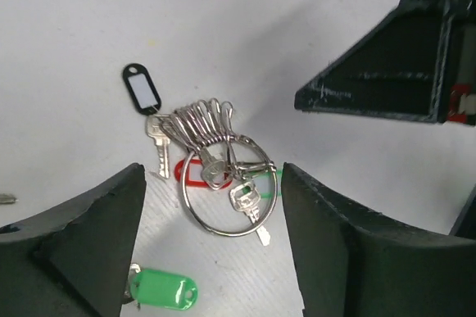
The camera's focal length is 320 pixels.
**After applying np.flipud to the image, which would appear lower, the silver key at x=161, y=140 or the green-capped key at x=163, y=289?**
the silver key

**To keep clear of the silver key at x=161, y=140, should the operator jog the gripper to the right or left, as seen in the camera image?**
right

